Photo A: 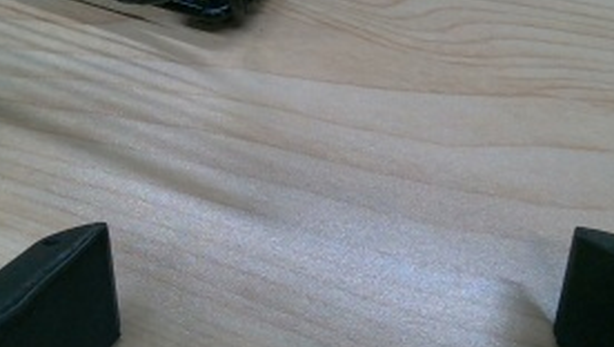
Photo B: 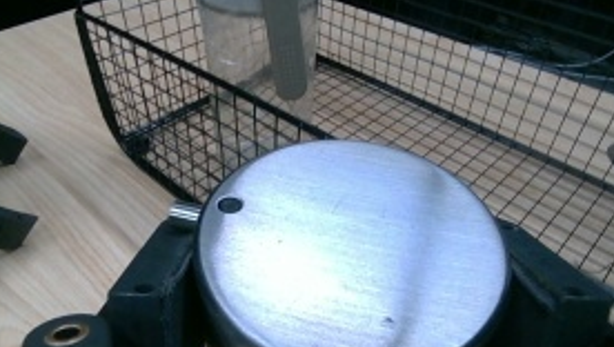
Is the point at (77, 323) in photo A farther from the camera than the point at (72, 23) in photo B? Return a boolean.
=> False
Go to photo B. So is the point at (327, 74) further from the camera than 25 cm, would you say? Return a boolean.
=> True
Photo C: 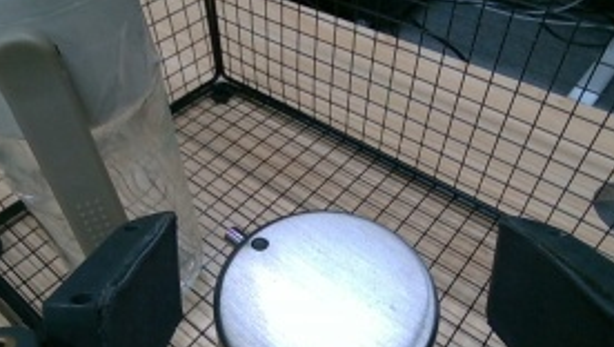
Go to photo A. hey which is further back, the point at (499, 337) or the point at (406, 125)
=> The point at (406, 125)
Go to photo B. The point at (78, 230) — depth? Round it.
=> 28 cm
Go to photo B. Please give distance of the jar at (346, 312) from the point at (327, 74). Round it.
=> 39 cm
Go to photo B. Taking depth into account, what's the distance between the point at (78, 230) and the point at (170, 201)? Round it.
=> 6 cm
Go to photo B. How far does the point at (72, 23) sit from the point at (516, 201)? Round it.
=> 46 cm
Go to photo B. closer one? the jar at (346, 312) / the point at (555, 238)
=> The jar at (346, 312)
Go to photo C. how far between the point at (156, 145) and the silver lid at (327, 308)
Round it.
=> 9 cm
